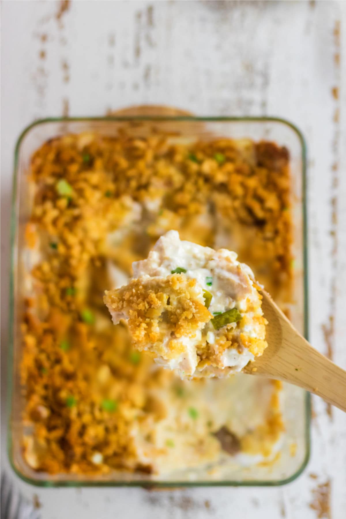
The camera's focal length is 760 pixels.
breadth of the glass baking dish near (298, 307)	22.2 cm.
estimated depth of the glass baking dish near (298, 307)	55.8 cm.
